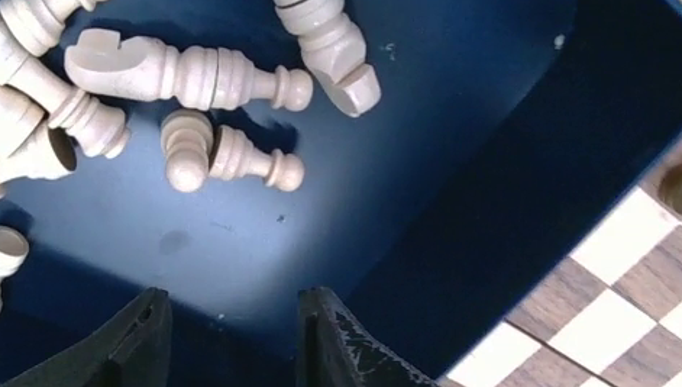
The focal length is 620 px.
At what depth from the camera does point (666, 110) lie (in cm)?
14.9

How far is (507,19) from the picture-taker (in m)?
0.184

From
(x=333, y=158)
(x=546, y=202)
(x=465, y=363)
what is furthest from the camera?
(x=465, y=363)

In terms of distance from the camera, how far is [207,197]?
0.628 ft

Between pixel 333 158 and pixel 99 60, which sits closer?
pixel 99 60

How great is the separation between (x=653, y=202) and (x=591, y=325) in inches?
1.93

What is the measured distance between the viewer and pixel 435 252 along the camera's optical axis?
196mm

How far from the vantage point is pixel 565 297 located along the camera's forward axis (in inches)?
8.41

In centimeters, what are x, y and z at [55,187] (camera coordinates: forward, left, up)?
(17.8, 8.5, 0.2)

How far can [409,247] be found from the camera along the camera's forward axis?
0.209 meters

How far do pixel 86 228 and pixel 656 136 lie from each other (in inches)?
6.19

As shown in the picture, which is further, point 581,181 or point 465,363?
point 465,363

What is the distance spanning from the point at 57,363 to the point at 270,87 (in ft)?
0.319

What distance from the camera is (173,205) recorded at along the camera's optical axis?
0.190 meters

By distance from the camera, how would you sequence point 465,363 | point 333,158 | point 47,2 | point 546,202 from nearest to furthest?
point 47,2, point 546,202, point 333,158, point 465,363

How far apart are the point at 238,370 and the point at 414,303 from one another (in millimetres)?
76

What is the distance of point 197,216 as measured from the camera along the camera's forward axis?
0.194 meters

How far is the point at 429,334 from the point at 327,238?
4.8 cm

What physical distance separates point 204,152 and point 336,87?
4.0 cm

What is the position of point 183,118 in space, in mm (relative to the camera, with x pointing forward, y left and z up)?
(170, 44, 21)

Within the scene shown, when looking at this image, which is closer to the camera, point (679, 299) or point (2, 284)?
point (2, 284)

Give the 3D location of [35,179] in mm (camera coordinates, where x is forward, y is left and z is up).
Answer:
(175, 90, 4)

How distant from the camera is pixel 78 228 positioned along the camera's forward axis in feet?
0.611
